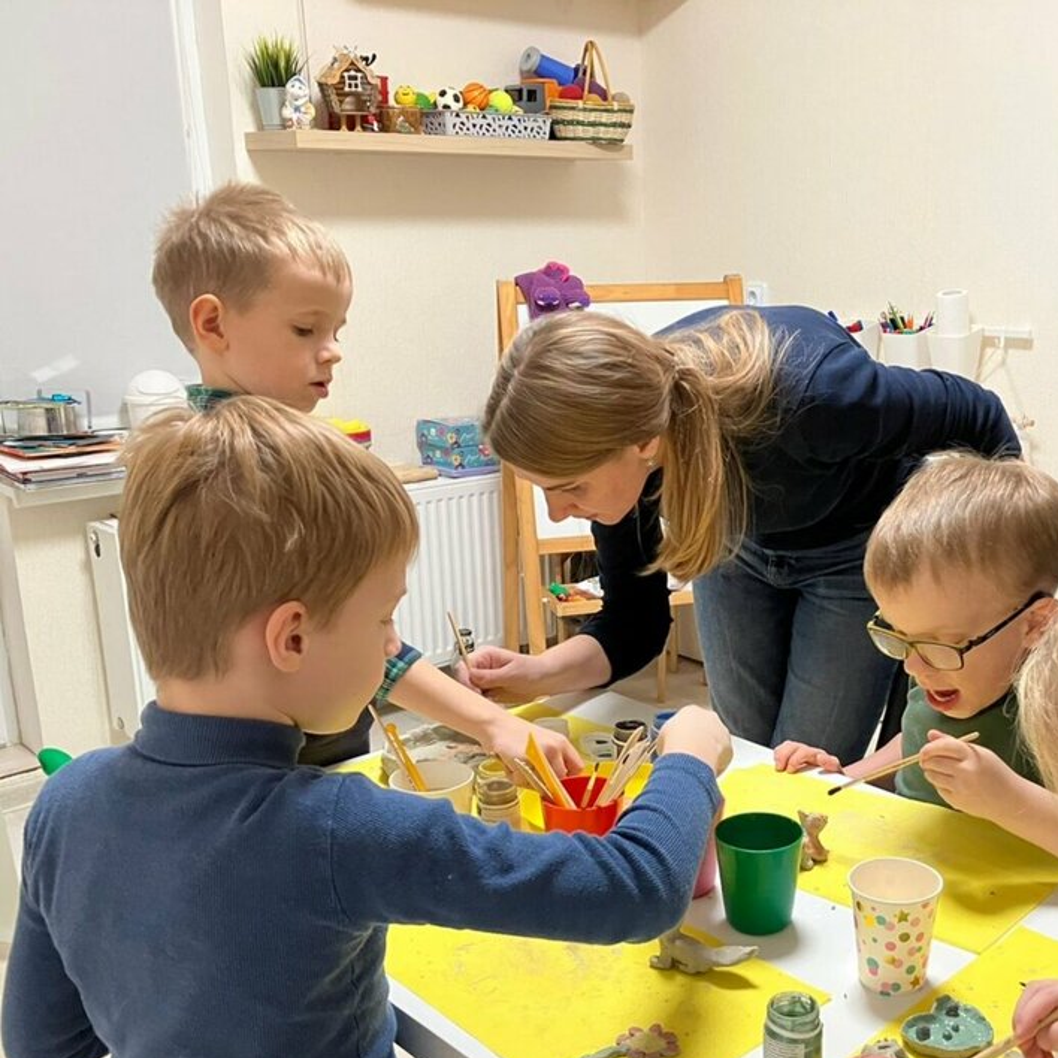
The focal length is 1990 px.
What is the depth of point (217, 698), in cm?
135.5
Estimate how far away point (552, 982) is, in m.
1.49
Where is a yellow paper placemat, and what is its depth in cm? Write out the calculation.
Location: (586, 1010)
Endpoints: (387, 973), (825, 1001)
Span in the image = √((825 - 387)² + (1001 - 973)²) = 439 px
Physical span ≈ 32.2 cm
Distance = focal length · physical span / span in the image = 1990 · 32.2 / 439 = 146.0 cm
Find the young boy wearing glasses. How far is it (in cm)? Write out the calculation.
Location: (966, 637)
Endpoints: (960, 809), (969, 456)
Span in the image = √((969 - 960)² + (809 - 456)²) = 353 px
Physical span ≈ 31.6 cm
Distance = focal length · physical span / span in the image = 1990 · 31.6 / 353 = 178.1 cm
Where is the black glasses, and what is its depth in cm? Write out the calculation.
Location: (939, 647)
Endpoints: (879, 649), (1049, 596)
Span in the image = √((1049 - 879)² + (649 - 596)²) = 178 px
Physical span ≈ 15.9 cm
Distance = focal length · physical span / span in the image = 1990 · 15.9 / 178 = 177.8 cm
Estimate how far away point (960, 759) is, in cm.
164.5
